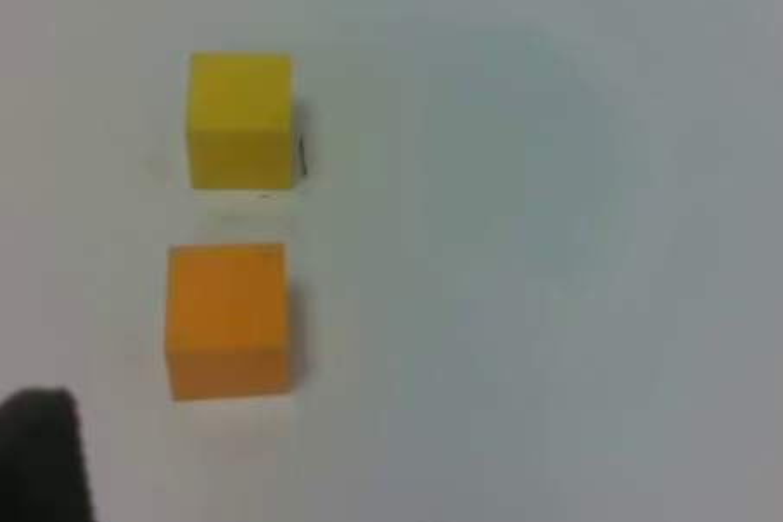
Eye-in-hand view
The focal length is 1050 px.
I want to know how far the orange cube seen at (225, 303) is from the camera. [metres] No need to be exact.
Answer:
0.36 metres
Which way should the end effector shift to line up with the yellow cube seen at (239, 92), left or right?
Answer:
Left
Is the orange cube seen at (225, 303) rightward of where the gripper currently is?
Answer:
No
